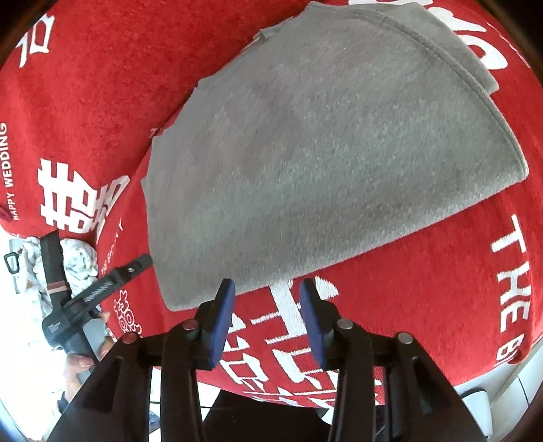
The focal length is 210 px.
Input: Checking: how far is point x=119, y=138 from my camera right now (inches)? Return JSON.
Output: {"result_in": 10.7}
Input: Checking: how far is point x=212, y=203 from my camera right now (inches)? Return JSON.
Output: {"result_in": 7.8}
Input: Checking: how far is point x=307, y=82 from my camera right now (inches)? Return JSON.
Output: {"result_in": 5.5}
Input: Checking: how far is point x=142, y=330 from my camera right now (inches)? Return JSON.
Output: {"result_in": 14.6}
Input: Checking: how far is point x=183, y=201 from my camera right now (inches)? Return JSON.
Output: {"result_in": 8.9}
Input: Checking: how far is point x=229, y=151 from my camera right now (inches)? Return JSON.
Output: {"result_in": 7.4}
